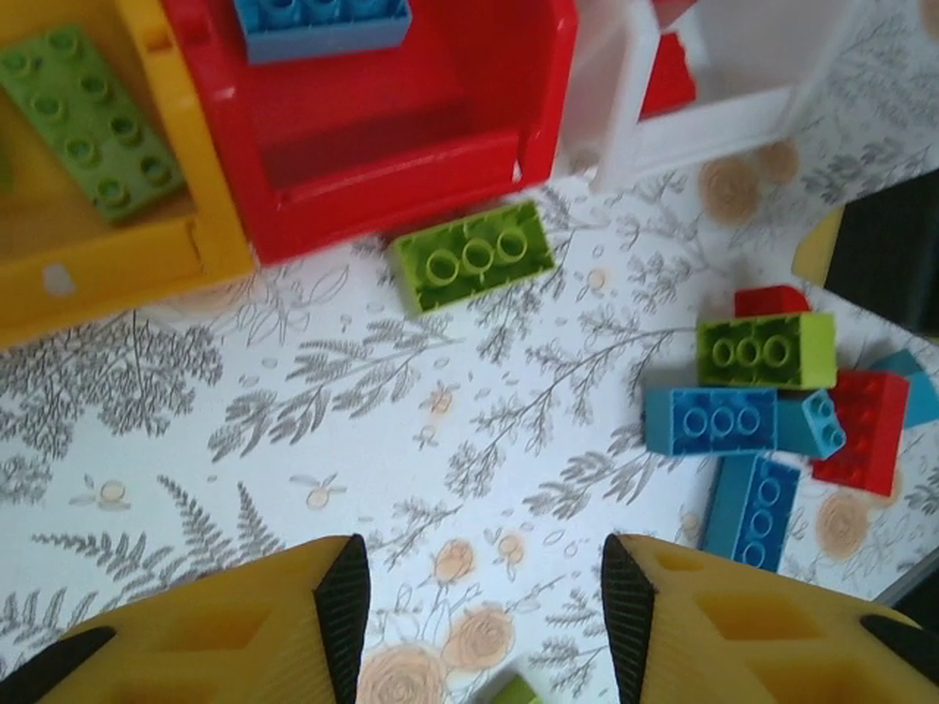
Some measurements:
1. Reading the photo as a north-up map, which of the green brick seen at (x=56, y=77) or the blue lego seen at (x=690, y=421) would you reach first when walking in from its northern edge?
the green brick
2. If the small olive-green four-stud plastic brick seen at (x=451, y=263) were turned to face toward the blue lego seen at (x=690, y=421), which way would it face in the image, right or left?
right
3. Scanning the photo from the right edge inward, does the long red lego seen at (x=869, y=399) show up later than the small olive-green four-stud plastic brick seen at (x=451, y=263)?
no
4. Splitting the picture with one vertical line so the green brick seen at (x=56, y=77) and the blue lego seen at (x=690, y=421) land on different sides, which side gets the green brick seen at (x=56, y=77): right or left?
left
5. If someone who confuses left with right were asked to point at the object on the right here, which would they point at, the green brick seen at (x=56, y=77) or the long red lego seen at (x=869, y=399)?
the green brick
